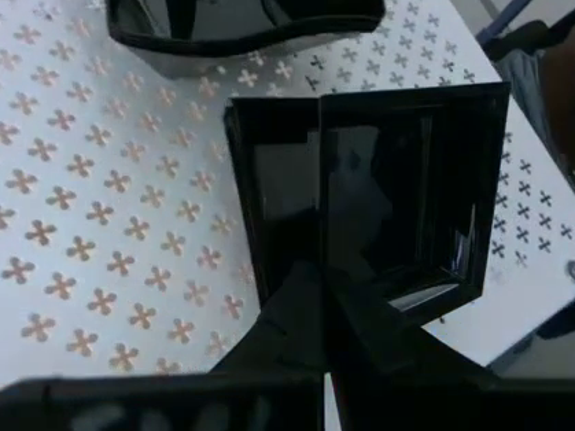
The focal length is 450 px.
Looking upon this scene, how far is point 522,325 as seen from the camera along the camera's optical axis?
163 mm

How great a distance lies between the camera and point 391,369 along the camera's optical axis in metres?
0.061

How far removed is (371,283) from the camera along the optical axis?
4.80 inches

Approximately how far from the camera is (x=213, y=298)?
0.130 meters

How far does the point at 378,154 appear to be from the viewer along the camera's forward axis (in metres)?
0.113

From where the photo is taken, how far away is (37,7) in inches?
5.61

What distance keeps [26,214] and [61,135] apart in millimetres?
26

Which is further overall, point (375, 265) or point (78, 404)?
point (375, 265)

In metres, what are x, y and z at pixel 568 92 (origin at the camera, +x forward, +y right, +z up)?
(0.639, 0.409, 0.179)

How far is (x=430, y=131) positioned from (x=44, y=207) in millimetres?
108

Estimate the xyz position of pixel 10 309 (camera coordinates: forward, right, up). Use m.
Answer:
(0.112, -0.070, -0.024)

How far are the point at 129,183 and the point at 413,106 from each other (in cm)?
8.4

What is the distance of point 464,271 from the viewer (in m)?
0.129

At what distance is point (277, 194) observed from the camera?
0.381 feet

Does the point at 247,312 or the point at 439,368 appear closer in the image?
the point at 439,368

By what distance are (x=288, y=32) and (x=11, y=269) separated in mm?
99

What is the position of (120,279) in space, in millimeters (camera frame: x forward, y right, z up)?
(123, -47, -18)

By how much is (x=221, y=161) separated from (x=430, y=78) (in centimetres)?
10.5

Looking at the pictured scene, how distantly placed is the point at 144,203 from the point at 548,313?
153mm

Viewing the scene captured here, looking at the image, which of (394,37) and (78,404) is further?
(394,37)

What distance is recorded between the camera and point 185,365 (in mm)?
121

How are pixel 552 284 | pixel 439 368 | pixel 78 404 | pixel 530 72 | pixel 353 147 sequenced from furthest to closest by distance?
pixel 530 72, pixel 552 284, pixel 353 147, pixel 439 368, pixel 78 404

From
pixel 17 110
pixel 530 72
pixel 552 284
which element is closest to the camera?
pixel 17 110
